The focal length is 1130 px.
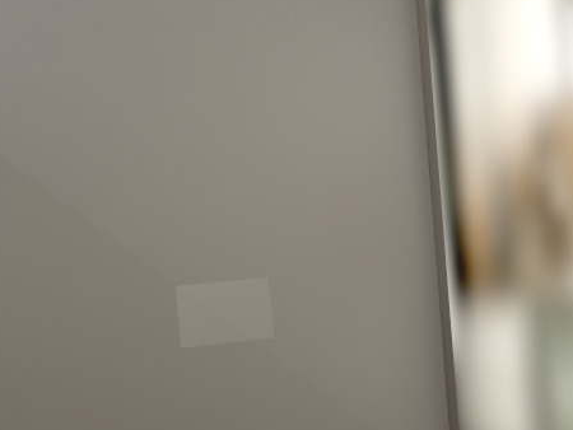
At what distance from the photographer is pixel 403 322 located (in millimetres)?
5708

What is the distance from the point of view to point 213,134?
5497 millimetres

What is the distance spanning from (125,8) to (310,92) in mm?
998

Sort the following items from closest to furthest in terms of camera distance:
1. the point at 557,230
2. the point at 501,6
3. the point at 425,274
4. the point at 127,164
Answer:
1. the point at 557,230
2. the point at 501,6
3. the point at 127,164
4. the point at 425,274

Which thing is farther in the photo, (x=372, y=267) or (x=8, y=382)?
(x=372, y=267)

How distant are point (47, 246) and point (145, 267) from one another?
1.57ft

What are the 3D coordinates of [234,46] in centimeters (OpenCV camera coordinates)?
(-26, -83, 557)

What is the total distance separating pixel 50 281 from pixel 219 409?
1.02 metres

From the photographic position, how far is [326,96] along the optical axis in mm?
5685

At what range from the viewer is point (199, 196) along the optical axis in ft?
17.9

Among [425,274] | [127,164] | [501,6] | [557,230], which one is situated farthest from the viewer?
[425,274]

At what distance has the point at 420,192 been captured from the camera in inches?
228

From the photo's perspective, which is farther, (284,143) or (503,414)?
(284,143)

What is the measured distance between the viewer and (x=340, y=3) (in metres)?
5.75

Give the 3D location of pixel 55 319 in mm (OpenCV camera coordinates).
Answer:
(-1080, 491, 5198)

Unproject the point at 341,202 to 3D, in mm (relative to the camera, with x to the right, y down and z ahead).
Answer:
(271, -59, 5665)

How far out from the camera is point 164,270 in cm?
537

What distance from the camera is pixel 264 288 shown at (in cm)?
551

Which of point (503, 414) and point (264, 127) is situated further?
point (264, 127)

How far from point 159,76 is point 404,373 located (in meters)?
1.90

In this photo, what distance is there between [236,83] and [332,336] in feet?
4.37

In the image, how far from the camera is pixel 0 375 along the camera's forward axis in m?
5.10

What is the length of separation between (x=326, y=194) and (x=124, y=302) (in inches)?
45.1
